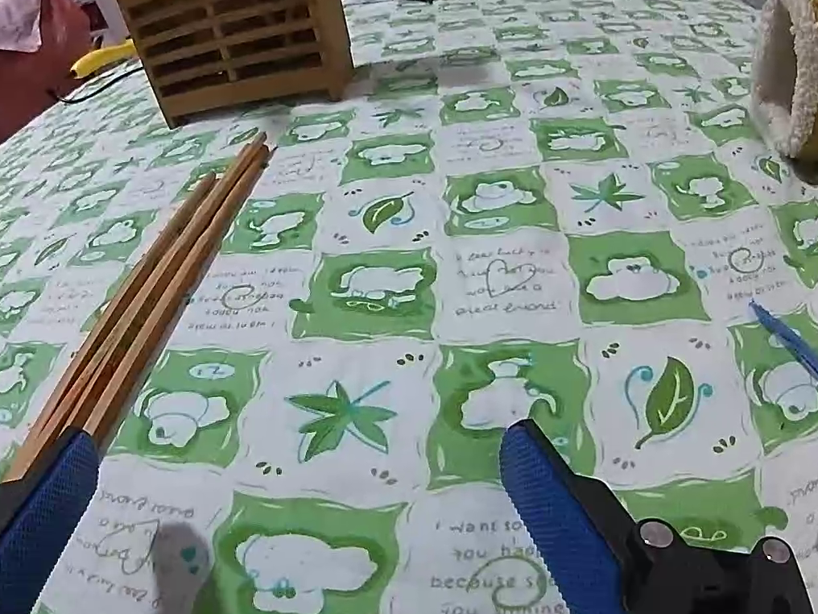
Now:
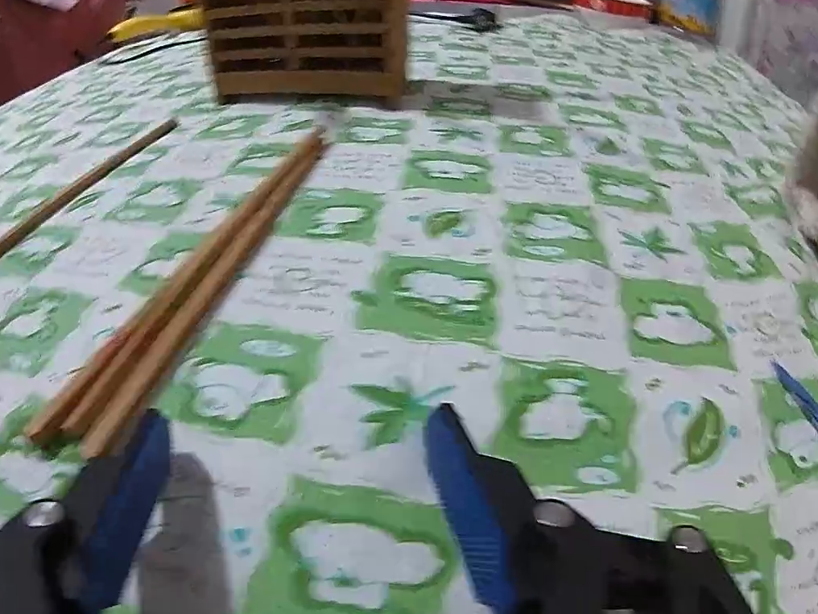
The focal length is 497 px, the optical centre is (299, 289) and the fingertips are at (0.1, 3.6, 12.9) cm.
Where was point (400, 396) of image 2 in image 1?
[337, 401]
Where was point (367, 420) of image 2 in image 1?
[305, 430]
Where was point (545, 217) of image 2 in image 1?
[490, 187]
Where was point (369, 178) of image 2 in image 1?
[311, 178]
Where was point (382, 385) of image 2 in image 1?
[320, 393]
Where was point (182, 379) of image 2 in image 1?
[138, 413]
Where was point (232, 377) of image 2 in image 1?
[182, 404]
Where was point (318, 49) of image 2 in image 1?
[255, 55]
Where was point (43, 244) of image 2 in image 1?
[17, 299]
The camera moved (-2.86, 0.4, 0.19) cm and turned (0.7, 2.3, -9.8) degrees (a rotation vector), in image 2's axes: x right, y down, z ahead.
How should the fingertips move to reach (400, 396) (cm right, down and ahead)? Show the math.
Same point in image 1: (337, 401)
Lens distortion: small
Without the rotation = (337, 401) rotated by (-0.7, -2.3, 9.8) degrees = (297, 410)
Shift in x = 297 − 400 = -103 px
Pixels from centre = 297 − 299 = -2 px
Depth = (focal length × move right − pixels from centre × move ahead) / shift = (497 × (-2.86) − (-2) × 0.19) / (-103) = (-1421.42 − (-0.38)) / (-103) = -1421.04 / (-103) = 13.8 cm
Right of the camera ≈ 2.9 cm
Down from the camera ≈ 3.1 cm
From the fingertips = (right, down, depth) − fingertips = (2.9, 3.1, 13.8) − (0.1, 3.6, 12.9) = (2.8, -0.5, 0.9) cm
Between the fingers? maybe
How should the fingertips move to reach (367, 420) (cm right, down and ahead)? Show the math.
Same point in image 1: (305, 430)
Lens distortion: small
Without the rotation = (305, 430) rotated by (-0.7, -2.3, 9.8) degrees = (260, 434)
Shift in x = 260 − 367 = -107 px
Pixels from centre = 260 − 299 = -39 px
Depth = (focal length × move right − pixels from centre × move ahead) / shift = (497 × (-2.86) − (-39) × 0.19) / (-107) = (-1421.42 − (-7.41)) / (-107) = -1414.01 / (-107) = 13.2 cm
Right of the camera ≈ 1.9 cm
Down from the camera ≈ 3.6 cm
From the fingertips = (right, down, depth) − fingertips = (1.9, 3.6, 13.2) − (0.1, 3.6, 12.9) = (1.8, 0.0, 0.3) cm
Between the fingers? yes
